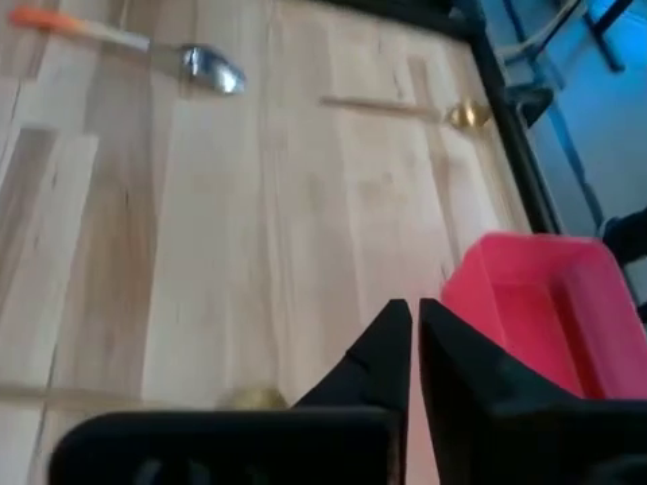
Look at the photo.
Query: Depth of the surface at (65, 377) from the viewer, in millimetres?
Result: 246mm
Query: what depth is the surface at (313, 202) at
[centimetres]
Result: 34.4cm
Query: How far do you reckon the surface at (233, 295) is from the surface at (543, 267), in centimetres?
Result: 24.1cm
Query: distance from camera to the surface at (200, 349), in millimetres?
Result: 270mm
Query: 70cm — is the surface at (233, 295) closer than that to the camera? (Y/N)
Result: Y
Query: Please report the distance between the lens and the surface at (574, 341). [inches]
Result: 13.3in
